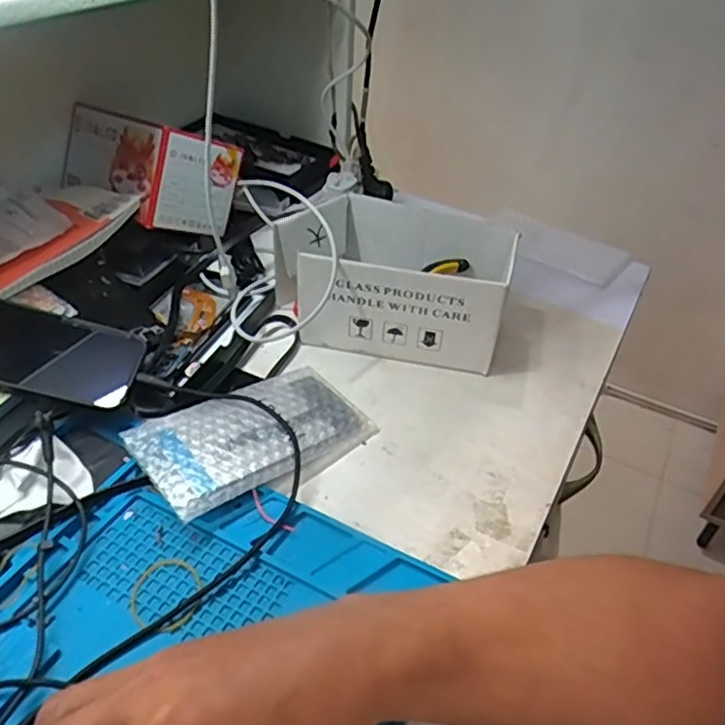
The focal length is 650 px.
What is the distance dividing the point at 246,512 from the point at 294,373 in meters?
0.145

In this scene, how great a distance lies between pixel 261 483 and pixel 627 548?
1209 millimetres

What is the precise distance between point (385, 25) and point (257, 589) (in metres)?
1.513

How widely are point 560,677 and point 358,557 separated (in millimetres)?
147

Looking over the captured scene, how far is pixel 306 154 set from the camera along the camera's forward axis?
34.43 inches

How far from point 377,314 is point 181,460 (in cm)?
21.1

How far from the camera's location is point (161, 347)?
54.8cm

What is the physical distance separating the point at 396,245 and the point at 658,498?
1.097 metres

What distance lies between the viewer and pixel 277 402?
0.510 meters

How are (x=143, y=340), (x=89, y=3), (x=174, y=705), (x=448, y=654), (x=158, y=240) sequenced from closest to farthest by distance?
(x=174, y=705) < (x=448, y=654) < (x=89, y=3) < (x=143, y=340) < (x=158, y=240)

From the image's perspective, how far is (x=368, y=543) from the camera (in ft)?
1.415

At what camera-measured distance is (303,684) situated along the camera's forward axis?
10.93 inches

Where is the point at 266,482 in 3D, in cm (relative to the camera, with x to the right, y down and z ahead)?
(-6.8, 8.4, 45.5)

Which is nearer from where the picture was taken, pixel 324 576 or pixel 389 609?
pixel 389 609

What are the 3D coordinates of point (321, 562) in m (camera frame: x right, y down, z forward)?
(-0.027, 0.129, 0.418)

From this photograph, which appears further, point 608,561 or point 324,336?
point 324,336

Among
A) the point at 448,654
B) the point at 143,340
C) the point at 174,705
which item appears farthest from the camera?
the point at 143,340

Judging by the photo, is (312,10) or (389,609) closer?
(389,609)

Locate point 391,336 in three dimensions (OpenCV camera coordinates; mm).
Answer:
(25, -23, 575)

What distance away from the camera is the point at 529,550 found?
44.1cm

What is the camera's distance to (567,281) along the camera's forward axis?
69.6 centimetres

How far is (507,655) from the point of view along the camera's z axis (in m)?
0.318

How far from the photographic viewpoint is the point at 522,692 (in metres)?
0.315
